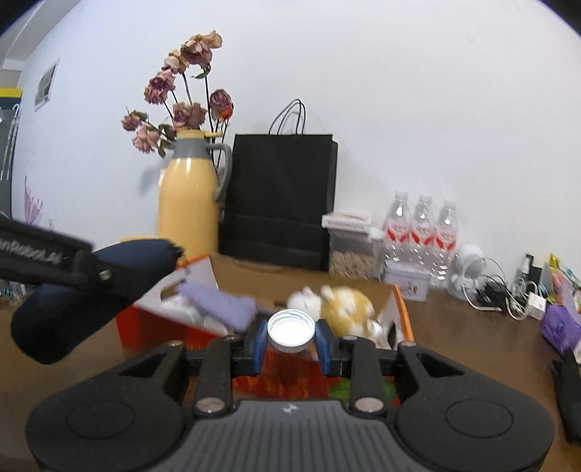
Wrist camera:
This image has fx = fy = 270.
Q1. Which is at a greater distance from the camera, the surface at 515,305 or the surface at 92,133?
A1. The surface at 92,133

Q2. Which is at a greater distance from the camera, the surface at 85,375 or the surface at 138,221?
A2. The surface at 138,221

Q3. Which is at a greater distance from the camera, the surface at 91,89 or the surface at 231,345?
A3. The surface at 91,89

Q4. What is the depth value of the surface at 322,352?
A4. Approximately 10.7 cm

Q5. How far is it from the surface at 231,345 over to the surface at 85,375?
A5. Approximately 25.2 cm

